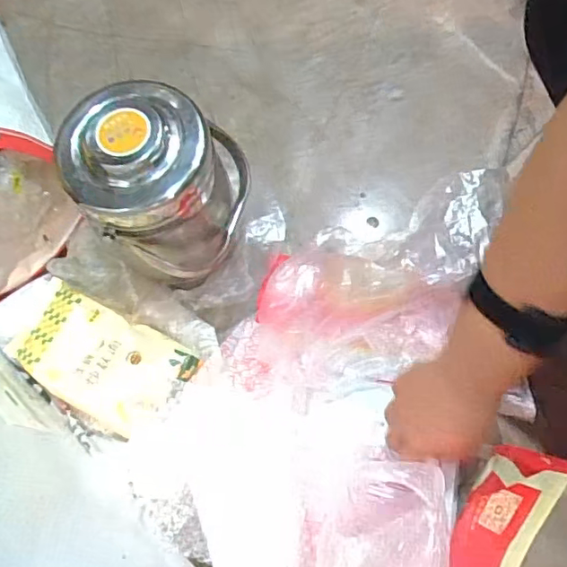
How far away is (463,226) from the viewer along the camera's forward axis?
51.2 cm

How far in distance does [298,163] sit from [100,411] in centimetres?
38.5

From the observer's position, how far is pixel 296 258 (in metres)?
0.586

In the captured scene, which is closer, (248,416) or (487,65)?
(248,416)

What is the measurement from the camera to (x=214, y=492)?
0.586 meters

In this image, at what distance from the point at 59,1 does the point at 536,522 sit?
0.886 metres

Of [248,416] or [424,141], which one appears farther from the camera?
[424,141]

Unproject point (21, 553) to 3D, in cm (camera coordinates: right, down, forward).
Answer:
(-23.4, 24.0, 51.0)

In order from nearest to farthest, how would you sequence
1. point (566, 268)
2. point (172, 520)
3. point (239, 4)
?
point (566, 268) < point (172, 520) < point (239, 4)

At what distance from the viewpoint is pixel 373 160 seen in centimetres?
74.7

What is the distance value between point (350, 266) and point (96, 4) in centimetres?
59.0

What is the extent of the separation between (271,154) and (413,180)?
0.185m

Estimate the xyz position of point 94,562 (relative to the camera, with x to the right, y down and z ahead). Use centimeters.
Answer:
(-17.2, 25.5, 52.1)

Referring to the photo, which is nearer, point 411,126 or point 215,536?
point 215,536

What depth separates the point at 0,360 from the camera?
2.032 ft

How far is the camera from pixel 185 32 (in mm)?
811

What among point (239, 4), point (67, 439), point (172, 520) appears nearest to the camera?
point (172, 520)

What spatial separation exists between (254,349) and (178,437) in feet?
0.395

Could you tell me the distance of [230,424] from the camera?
0.611 meters

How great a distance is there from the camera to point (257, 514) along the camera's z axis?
593 millimetres

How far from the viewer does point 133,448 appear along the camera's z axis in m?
0.589

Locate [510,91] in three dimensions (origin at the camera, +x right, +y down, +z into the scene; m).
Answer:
(0.305, -0.257, 0.766)

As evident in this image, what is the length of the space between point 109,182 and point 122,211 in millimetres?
28
